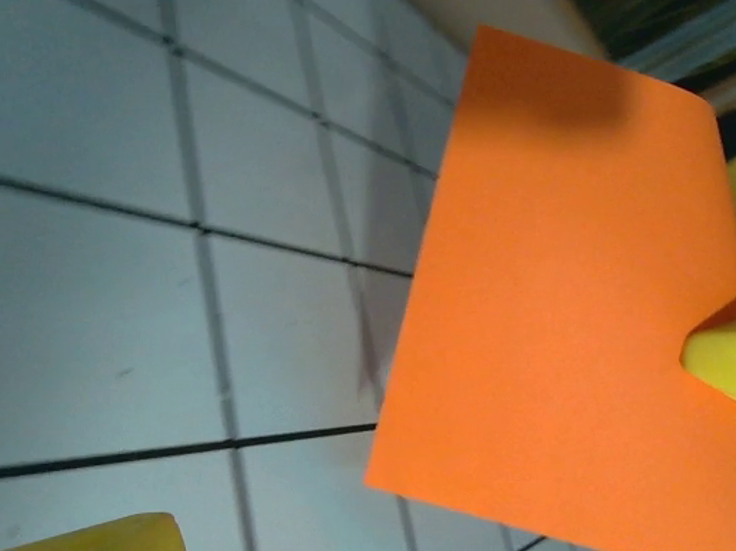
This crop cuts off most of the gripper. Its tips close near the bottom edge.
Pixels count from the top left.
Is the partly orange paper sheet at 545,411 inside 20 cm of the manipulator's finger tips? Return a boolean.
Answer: True
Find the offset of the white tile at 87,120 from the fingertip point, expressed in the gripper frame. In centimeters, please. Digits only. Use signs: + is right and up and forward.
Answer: (-15.1, 5.0, 17.4)
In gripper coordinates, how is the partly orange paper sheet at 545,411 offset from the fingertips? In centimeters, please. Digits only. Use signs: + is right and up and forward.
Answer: (3.6, -5.7, 12.4)
